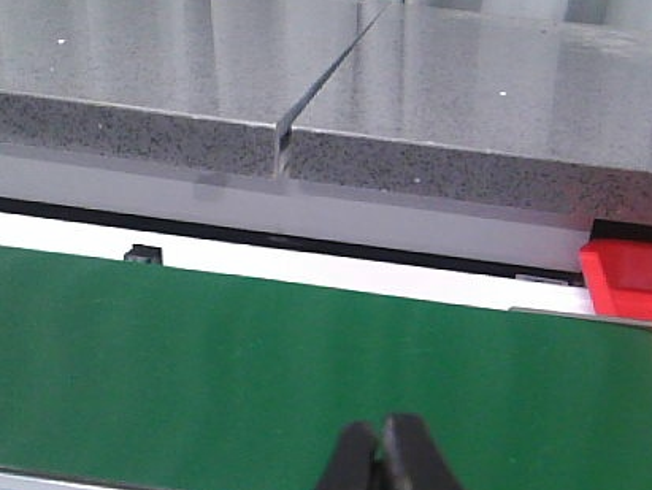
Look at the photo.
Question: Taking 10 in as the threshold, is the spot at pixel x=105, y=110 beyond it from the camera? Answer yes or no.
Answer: Yes.

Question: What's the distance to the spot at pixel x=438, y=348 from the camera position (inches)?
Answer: Approximately 13.5 in.

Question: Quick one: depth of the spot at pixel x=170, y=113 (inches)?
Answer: Approximately 21.4 in.

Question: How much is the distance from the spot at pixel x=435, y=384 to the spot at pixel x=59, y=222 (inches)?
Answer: Approximately 15.0 in.

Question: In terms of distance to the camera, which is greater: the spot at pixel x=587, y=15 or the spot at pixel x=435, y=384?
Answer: The spot at pixel x=587, y=15.

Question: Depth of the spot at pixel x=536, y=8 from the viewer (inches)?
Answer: Approximately 44.2 in.

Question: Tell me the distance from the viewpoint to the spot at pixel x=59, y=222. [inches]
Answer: Approximately 23.7 in.

